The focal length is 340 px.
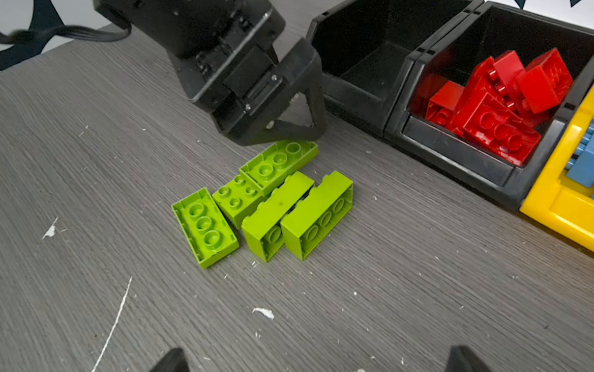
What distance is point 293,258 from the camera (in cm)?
27.3

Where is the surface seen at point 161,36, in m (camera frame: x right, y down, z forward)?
(-0.073, -0.076, 0.189)

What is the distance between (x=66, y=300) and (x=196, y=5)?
0.742ft

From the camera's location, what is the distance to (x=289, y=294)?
25.6cm

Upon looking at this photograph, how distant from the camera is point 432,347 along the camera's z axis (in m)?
0.22

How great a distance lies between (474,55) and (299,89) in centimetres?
26.3

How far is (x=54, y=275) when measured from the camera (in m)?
0.29

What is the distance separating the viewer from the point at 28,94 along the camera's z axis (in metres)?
0.45

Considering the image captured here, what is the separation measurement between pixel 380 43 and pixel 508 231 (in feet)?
0.92

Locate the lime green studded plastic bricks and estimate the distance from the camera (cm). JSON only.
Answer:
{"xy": [268, 207], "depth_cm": 26.6}

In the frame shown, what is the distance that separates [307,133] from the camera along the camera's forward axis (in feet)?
0.81

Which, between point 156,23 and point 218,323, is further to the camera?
point 218,323

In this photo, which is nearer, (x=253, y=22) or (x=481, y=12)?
(x=253, y=22)

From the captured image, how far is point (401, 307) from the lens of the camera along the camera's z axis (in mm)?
240

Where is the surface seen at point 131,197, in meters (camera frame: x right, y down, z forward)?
(-0.152, 0.009, 0.331)

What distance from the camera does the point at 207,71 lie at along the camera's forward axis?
194mm

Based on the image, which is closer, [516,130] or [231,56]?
[231,56]

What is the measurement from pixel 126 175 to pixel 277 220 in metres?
0.18
